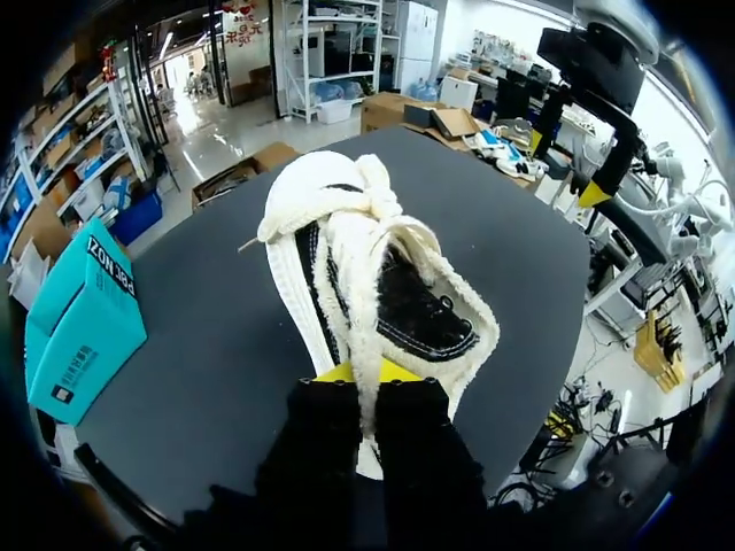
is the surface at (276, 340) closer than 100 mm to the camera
no
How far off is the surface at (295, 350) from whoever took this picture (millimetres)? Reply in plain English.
264 mm, roughly.
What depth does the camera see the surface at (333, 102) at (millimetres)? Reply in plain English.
I'd estimate 2487 mm.
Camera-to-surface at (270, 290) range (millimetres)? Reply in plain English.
Depth: 310 mm.
